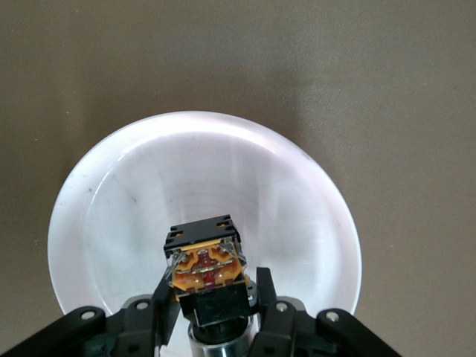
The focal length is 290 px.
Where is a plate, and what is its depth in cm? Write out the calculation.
Pixel: (171, 169)
Edge pixels: (53, 212), (350, 213)
Size in the image = √((350 - 53)² + (213 - 212)²) = 297 px
Actual size ≈ 17.0 cm
Depth = focal length × actual size / size in the image = 290 × 17.0 / 297 = 16.6 cm
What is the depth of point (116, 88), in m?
0.168
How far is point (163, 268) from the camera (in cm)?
18.7
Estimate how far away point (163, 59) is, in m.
0.163
